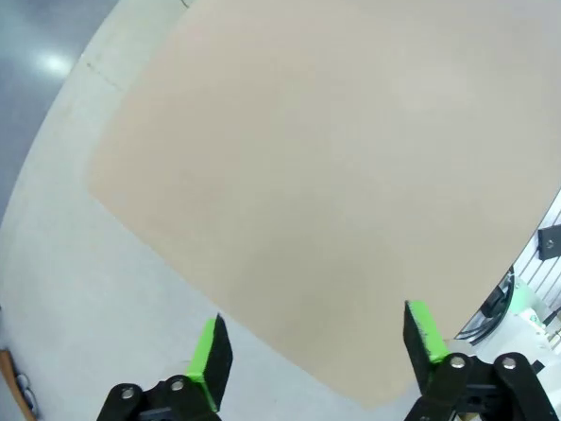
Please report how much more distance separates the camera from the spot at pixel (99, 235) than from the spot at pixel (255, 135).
0.993 m
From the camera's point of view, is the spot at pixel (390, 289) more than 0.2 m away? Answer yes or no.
yes
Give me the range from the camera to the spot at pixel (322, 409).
1.087 m
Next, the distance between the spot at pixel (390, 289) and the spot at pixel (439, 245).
0.088 m
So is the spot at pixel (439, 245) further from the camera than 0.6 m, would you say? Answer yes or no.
no
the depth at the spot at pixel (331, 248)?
0.436 m
